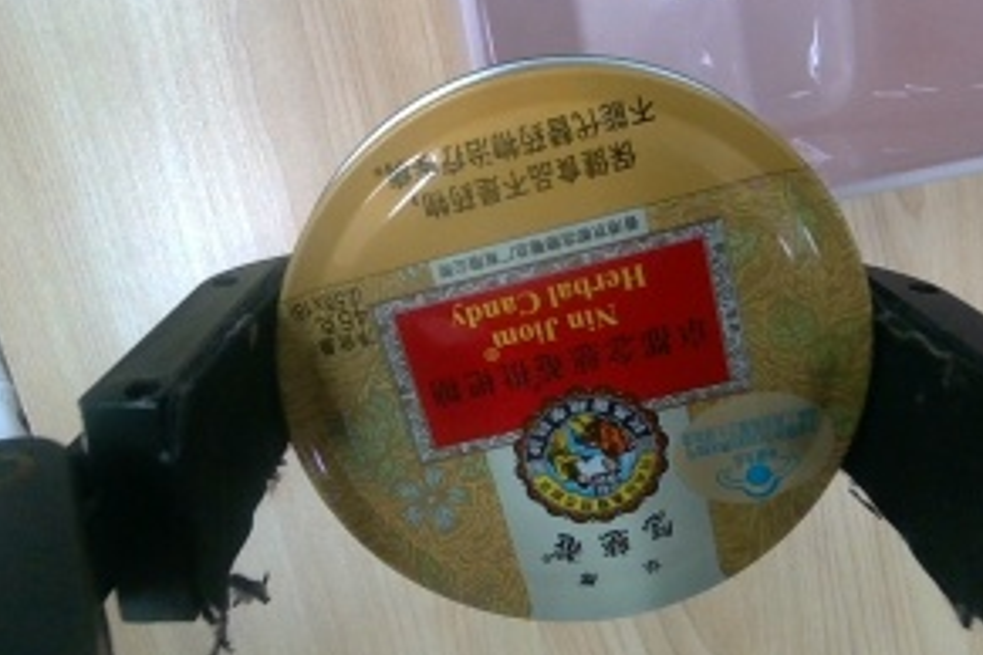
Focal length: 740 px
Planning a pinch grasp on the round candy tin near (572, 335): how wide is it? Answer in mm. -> roughly 67 mm
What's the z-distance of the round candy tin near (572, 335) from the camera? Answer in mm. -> roughly 81 mm
